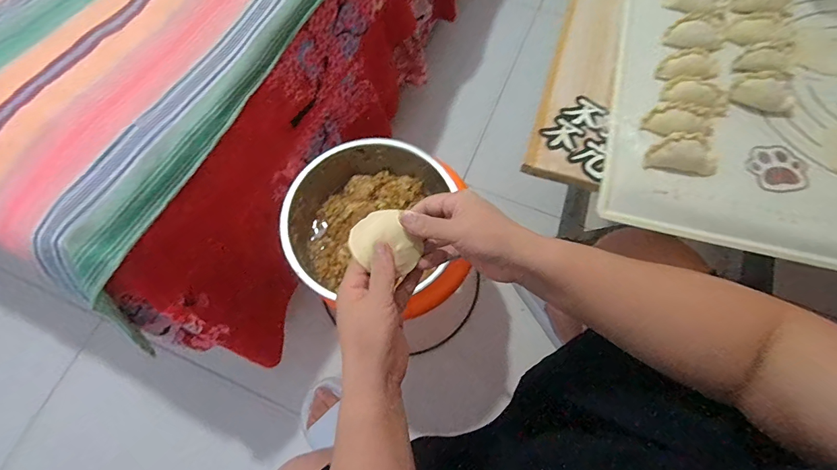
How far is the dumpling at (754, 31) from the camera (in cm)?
41.0
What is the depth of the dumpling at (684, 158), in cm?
35.7
